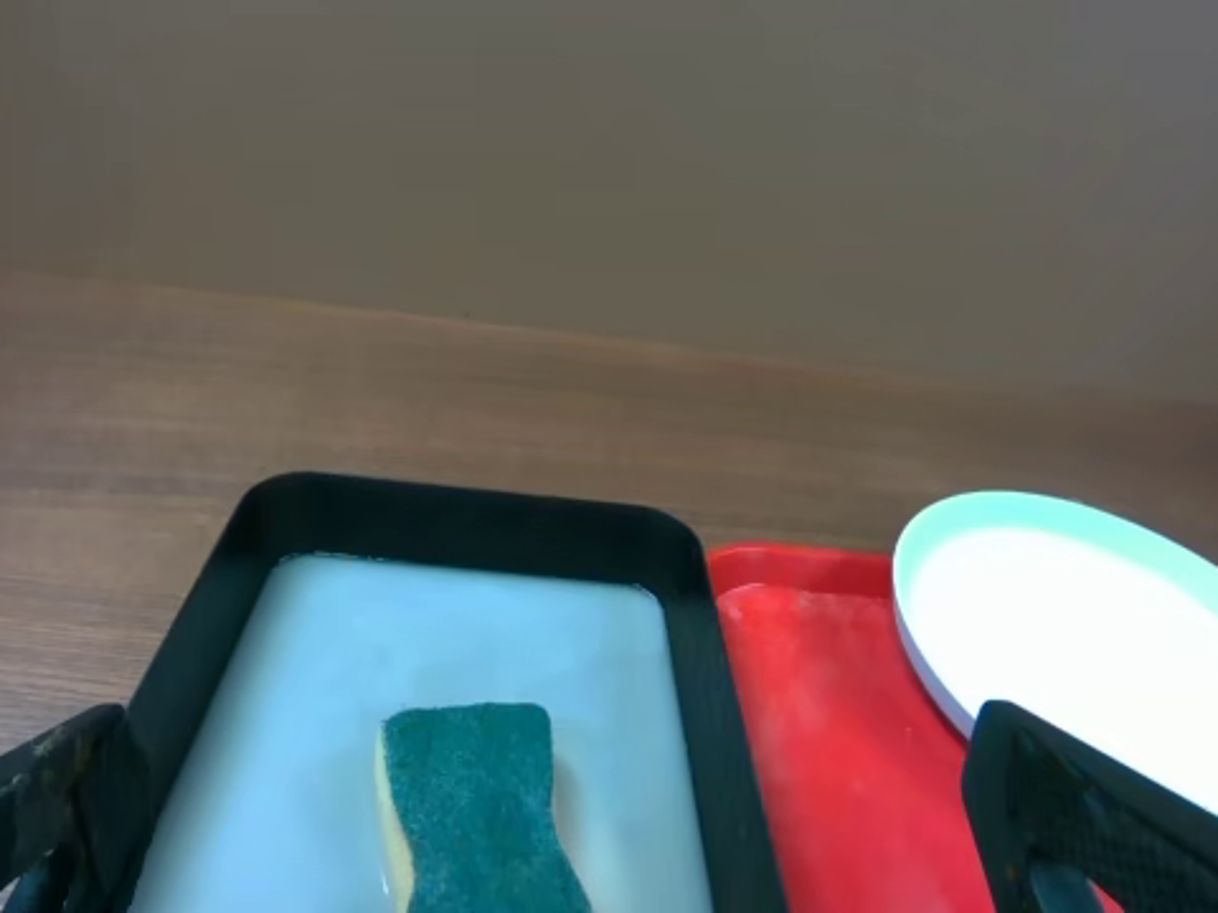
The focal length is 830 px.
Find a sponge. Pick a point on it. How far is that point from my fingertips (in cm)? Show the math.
Where the fingertips would meet: at (549, 750), depth ≈ 9.5 cm
Sponge: at (463, 757), depth ≈ 24.8 cm
Forward = object depth − fingertip depth = 24.8 − 9.5 = 15.3 cm
Right of the fingertips ≈ -2.8 cm
Down from the fingertips ≈ 5.6 cm
Distance = √(forward² + right² + down²) = √(15.3² + (-2.8)² + 5.6²) = 16.5 cm
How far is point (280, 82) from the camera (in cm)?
51.7
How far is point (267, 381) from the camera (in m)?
0.49
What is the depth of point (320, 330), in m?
0.56
